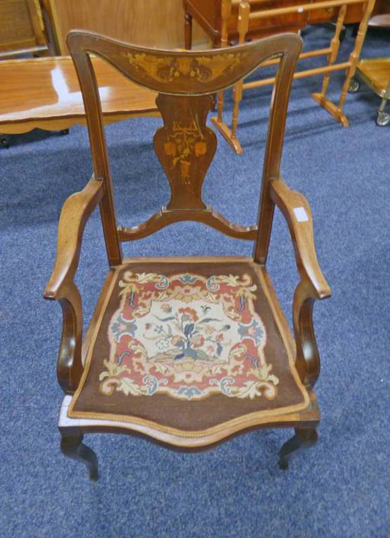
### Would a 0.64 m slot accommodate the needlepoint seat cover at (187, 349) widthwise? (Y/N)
Y

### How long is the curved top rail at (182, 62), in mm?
429 mm

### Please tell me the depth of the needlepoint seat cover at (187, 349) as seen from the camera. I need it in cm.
134.6 cm

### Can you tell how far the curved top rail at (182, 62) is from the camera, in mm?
1241 mm

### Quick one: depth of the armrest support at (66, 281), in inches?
45.6 in

